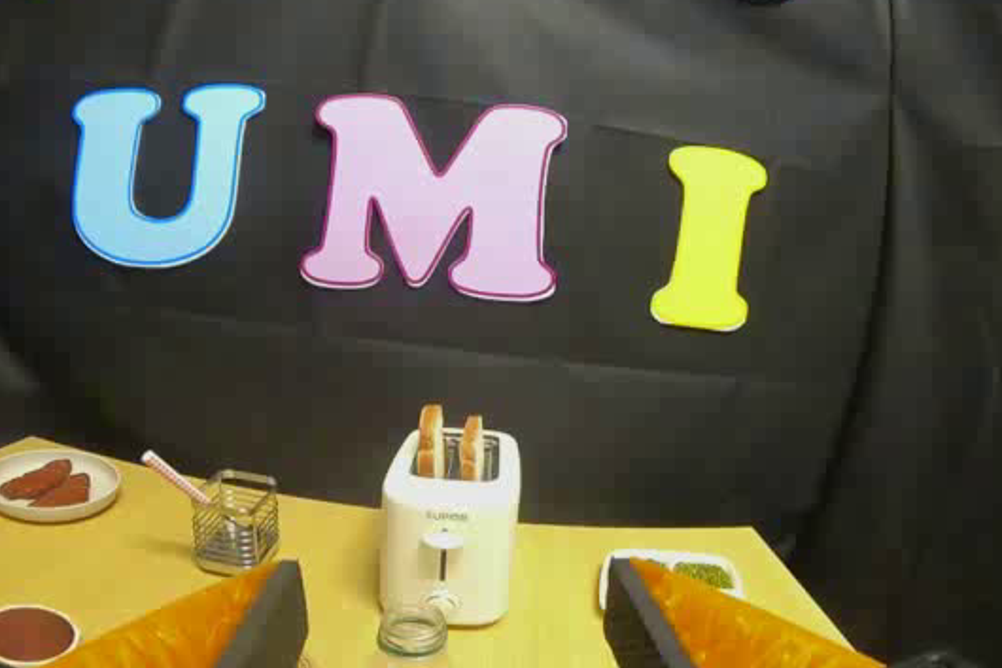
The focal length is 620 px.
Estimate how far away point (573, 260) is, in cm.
80.4
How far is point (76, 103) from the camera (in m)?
0.782
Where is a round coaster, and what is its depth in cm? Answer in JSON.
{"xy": [23, 634], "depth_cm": 28.1}
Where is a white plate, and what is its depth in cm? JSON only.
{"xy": [16, 464], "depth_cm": 65.2}
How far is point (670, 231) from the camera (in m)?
0.809
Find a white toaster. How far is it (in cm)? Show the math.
Location: (443, 515)
Edge pixels: (384, 524), (513, 529)
Apparent span = √((513 − 384)² + (529 − 524)²) = 129 px
True span ≈ 10.5 cm
Depth = focal length × true span ÷ apparent span = 620 × 10.5 ÷ 129 = 50.5 cm
